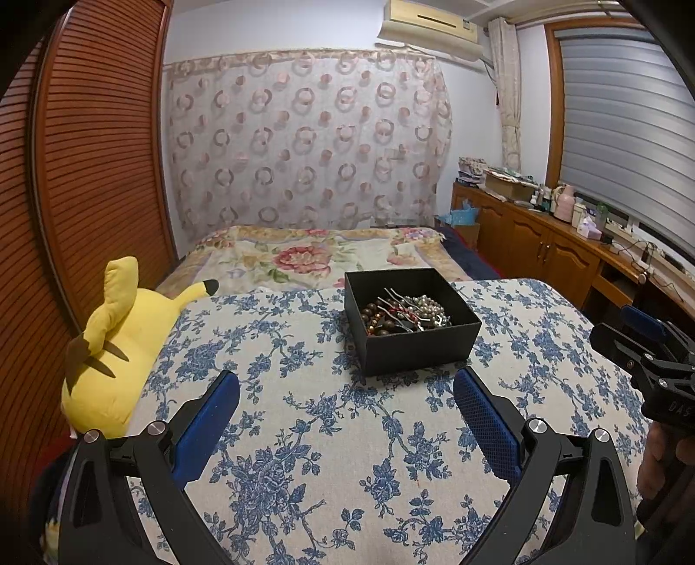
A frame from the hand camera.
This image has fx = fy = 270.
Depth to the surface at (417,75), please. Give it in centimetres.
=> The depth is 156.4 centimetres.
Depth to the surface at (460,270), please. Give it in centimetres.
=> The depth is 111.0 centimetres.
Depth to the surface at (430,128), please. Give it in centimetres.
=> The depth is 180.7 centimetres.
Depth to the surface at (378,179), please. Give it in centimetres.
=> The depth is 201.8 centimetres.
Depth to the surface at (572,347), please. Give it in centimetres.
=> The depth is 29.0 centimetres.
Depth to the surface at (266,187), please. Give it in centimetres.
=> The depth is 191.0 centimetres.
